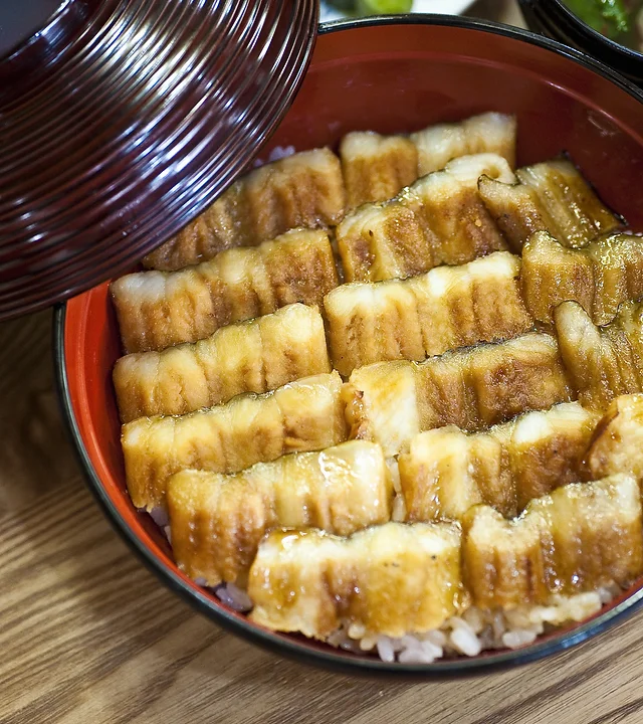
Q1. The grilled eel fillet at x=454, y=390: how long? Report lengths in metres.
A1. around 0.054 metres

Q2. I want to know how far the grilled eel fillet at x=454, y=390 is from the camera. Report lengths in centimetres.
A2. 28.2 centimetres, roughly.

